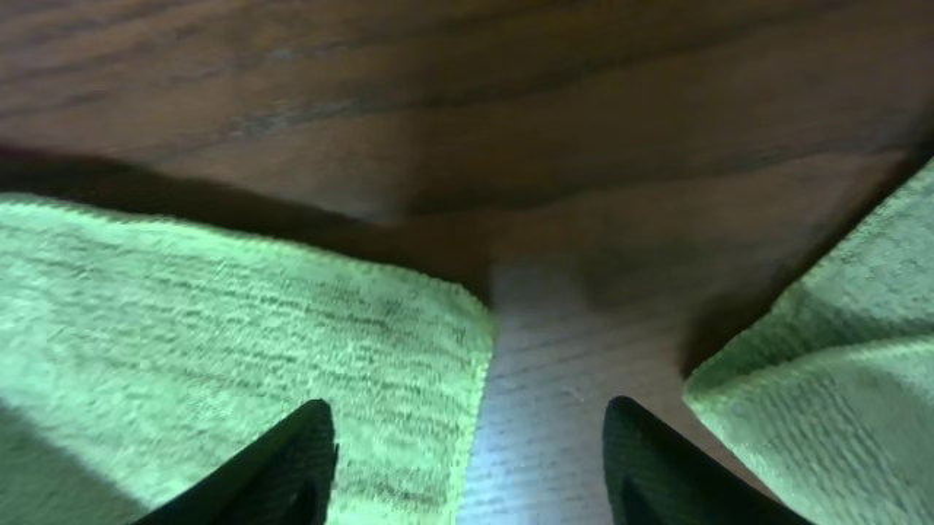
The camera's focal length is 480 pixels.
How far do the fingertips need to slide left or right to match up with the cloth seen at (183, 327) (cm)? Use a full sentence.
The lateral offset of the cloth seen at (183, 327) from the gripper fingertips is 7.3 cm to the left.
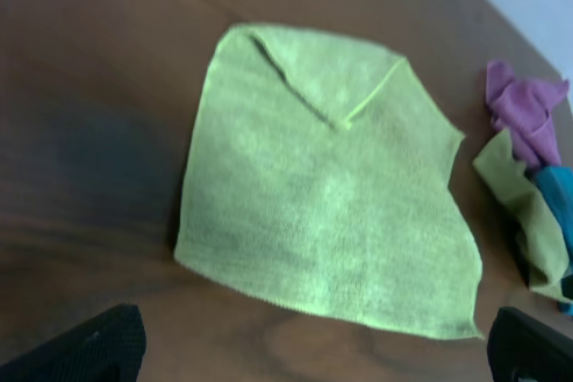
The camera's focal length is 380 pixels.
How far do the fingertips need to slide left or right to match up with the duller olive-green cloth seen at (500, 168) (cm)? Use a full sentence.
The lateral offset of the duller olive-green cloth seen at (500, 168) from the gripper fingertips is 22.6 cm to the right.
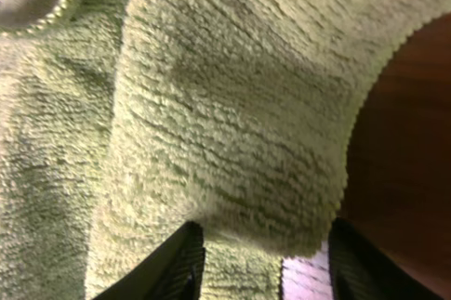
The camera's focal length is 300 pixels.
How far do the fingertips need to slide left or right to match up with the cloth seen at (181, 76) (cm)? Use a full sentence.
The lateral offset of the cloth seen at (181, 76) from the gripper fingertips is 2.3 cm to the left.
